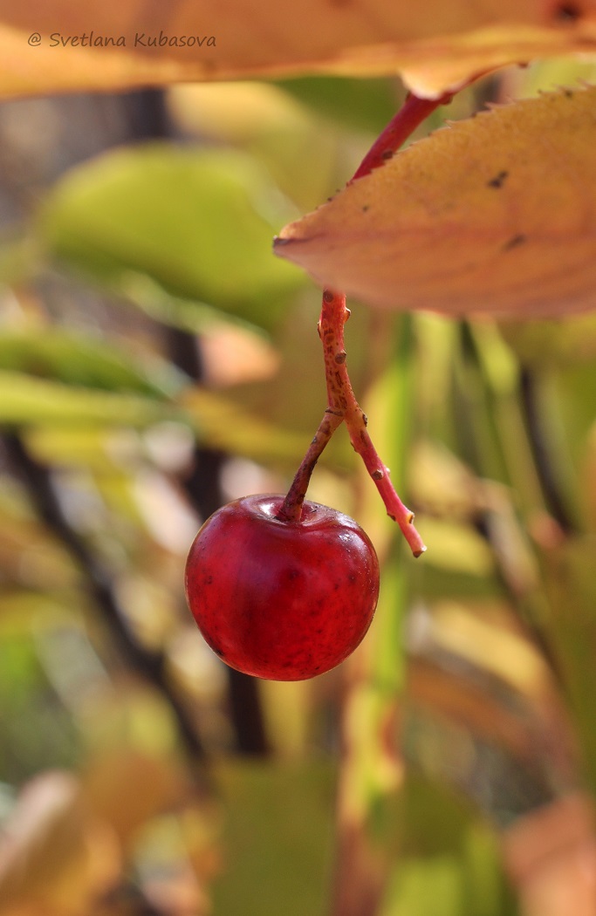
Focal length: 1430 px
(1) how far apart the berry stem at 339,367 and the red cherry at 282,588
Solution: Approximately 0.012 m.
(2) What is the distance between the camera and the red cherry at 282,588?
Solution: Roughly 0.066 m.
